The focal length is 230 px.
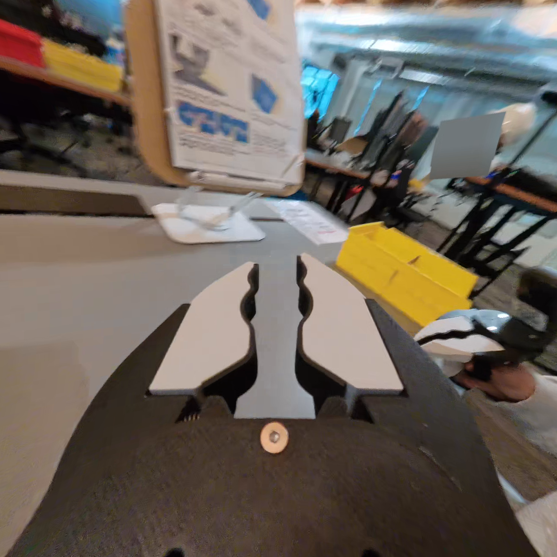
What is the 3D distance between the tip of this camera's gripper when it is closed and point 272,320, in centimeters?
24.5

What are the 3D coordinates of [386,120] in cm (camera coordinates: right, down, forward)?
(48.2, -70.1, 103.9)

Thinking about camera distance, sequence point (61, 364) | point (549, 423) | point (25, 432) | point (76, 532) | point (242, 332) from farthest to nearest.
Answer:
point (549, 423) → point (61, 364) → point (25, 432) → point (242, 332) → point (76, 532)

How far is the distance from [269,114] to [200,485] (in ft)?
1.757

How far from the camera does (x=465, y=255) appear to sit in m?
2.319

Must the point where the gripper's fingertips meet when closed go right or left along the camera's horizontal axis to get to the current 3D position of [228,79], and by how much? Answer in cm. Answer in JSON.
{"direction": "left", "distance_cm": 8.0}

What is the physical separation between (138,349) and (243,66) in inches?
19.69

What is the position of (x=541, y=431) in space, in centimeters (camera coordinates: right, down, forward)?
(36.0, 21.0, 32.0)

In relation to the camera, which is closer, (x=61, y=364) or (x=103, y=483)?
(x=103, y=483)

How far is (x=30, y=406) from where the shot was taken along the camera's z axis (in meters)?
0.198

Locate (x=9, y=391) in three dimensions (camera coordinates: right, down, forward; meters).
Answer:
(-0.232, 0.097, 0.201)

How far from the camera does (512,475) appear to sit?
1.138 m

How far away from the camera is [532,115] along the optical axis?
4.265 feet

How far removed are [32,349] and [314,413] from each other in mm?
304

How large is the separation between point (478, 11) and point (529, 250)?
4104 mm

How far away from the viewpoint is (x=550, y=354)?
2.286 metres

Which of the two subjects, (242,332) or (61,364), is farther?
(61,364)

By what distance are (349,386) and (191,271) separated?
0.381 m

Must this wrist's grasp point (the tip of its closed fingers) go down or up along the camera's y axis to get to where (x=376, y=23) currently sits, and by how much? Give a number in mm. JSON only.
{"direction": "up", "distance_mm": 4647}

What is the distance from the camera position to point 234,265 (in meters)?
0.460

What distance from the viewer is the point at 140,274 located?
0.357 meters

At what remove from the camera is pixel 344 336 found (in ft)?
0.258

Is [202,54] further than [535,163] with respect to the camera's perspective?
No

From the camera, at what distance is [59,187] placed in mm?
469

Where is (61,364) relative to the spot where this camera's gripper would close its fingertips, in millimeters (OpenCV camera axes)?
(-212, 94, 85)

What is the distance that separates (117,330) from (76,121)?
3650 millimetres

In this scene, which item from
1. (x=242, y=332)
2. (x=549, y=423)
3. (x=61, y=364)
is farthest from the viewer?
(x=549, y=423)
